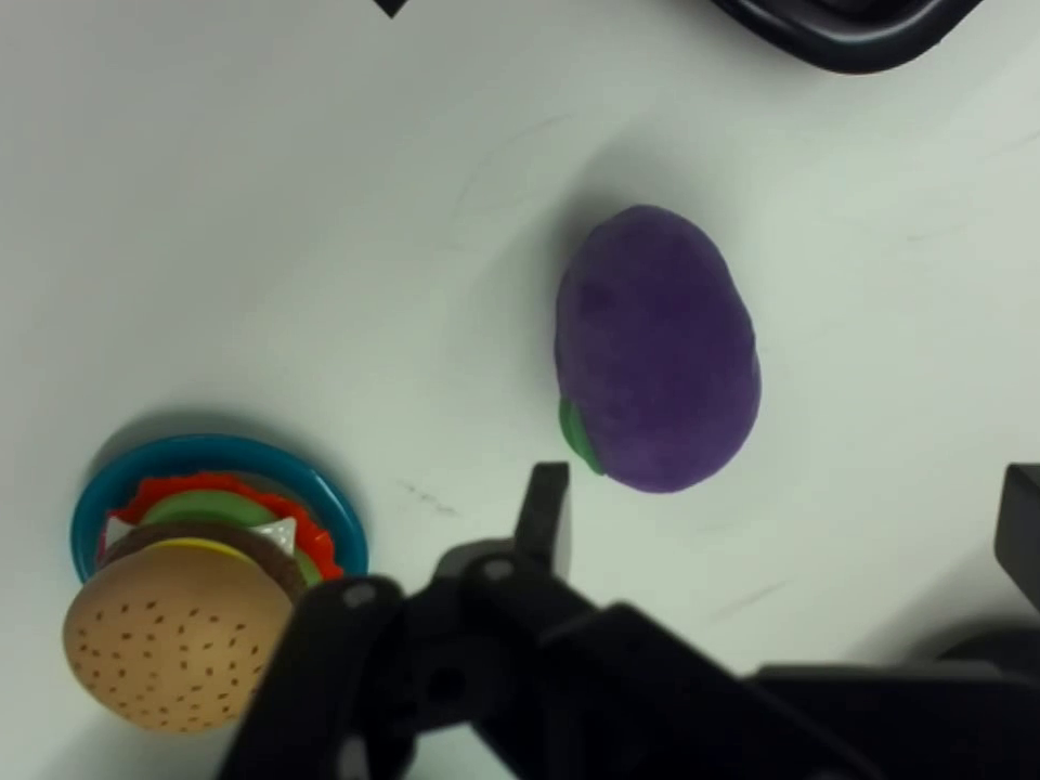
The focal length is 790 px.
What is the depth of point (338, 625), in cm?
10.2
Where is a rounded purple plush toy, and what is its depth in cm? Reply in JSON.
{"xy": [657, 361], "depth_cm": 21.6}
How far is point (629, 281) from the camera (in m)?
0.22
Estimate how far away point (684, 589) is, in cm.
32.3
